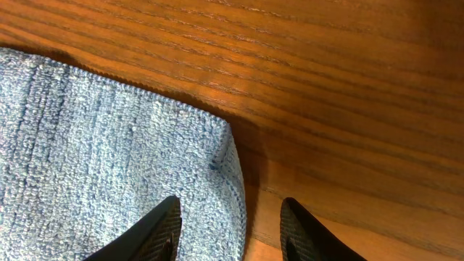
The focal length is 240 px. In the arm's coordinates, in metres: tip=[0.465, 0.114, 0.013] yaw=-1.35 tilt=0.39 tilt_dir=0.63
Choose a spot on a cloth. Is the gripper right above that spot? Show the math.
Cloth: pixel (110, 148)
Going straight down, the gripper lands at: (235, 201)
Gap right in the picture ≈ -0.068 m
Gap up in the picture ≈ 0.022 m
Picture right, in the arm's axes = (cos(yaw), sin(yaw)) = (cos(-1.35), sin(-1.35)) = (0.219, -0.976)
Picture up, in the arm's axes = (-sin(yaw), cos(yaw)) = (0.976, 0.219)
Move = gap right × picture right + gap up × picture up = -0.068 × (0.219, -0.976) + 0.022 × (0.976, 0.219) = (0.007, 0.071) m
Goal = tip + move = (0.465, 0.114) + (0.007, 0.071) = (0.472, 0.185) m
Length of the move = √(0.007² + 0.071²) = 0.071 m
Lined up (within 0.02 m)? 0.071 ≥ 0.02, so no
